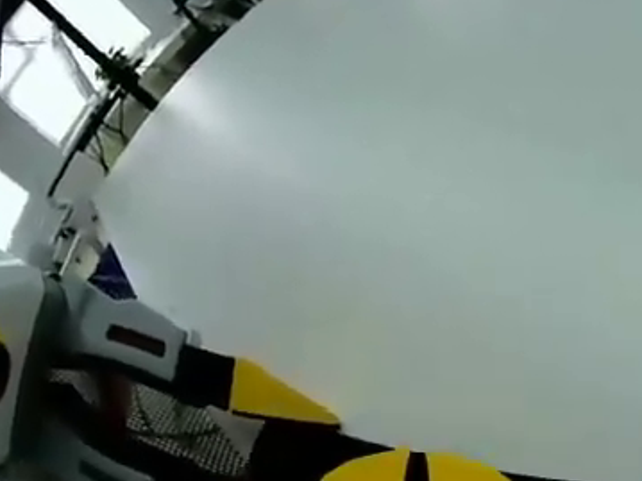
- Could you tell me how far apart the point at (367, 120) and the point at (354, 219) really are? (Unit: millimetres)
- Estimated: 84 millimetres.
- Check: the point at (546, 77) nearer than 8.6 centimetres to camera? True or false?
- False
